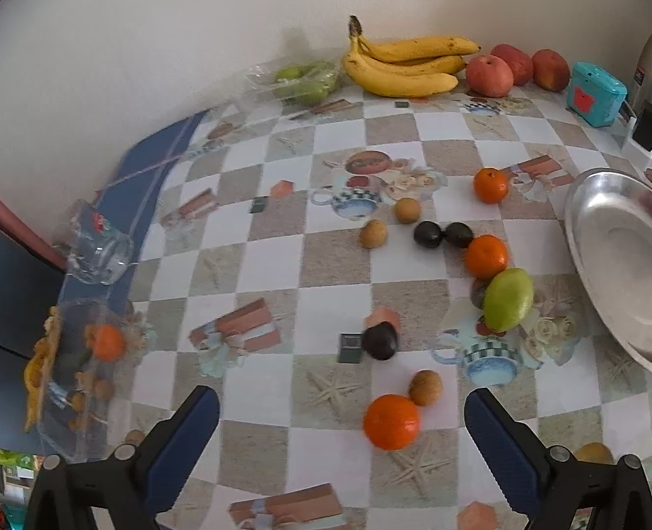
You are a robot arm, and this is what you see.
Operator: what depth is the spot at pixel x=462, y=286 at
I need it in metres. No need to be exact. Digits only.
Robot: 0.24
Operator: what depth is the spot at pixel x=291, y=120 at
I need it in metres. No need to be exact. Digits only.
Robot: 0.42
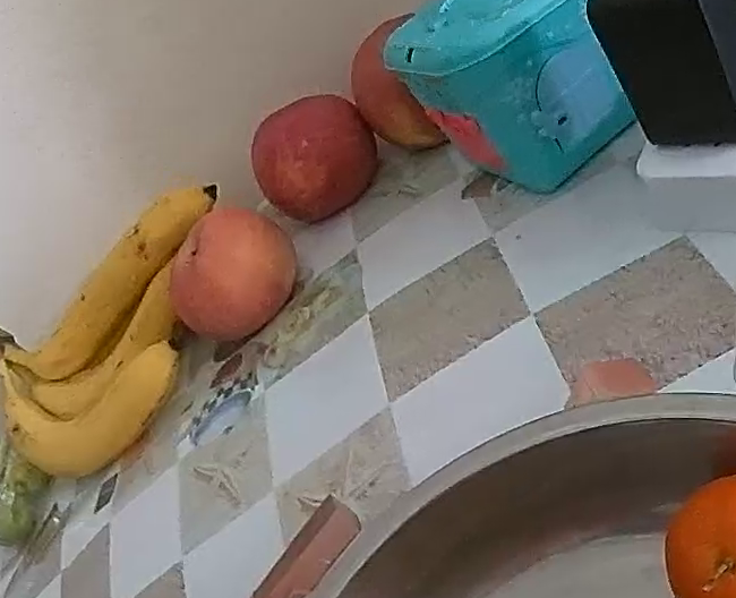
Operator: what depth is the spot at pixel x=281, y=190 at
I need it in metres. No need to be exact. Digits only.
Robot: 0.40
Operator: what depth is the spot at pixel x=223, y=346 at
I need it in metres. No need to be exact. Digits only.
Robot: 0.42
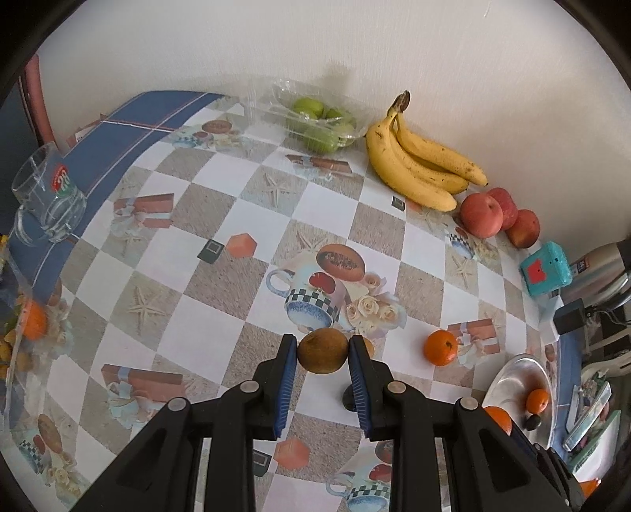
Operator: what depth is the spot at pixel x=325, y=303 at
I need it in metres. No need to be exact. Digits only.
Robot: 0.23
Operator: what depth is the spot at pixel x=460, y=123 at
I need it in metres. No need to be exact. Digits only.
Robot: 0.31
